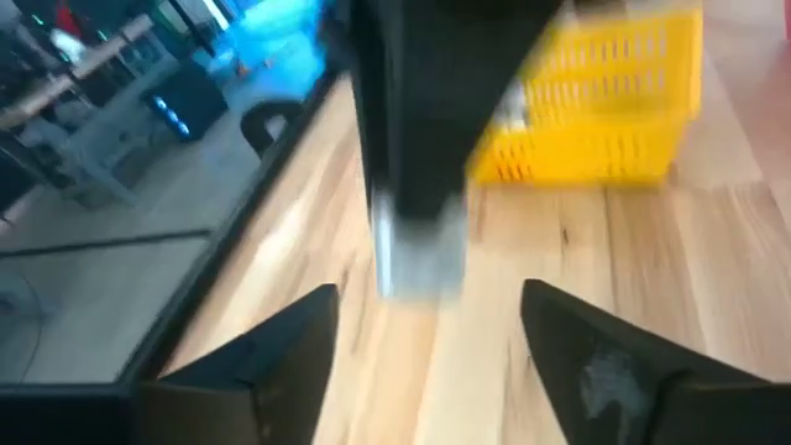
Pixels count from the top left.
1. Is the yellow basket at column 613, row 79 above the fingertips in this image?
yes
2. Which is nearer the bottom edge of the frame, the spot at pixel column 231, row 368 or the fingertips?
the spot at pixel column 231, row 368
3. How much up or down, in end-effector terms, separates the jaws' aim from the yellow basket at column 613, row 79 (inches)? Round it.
2 inches up
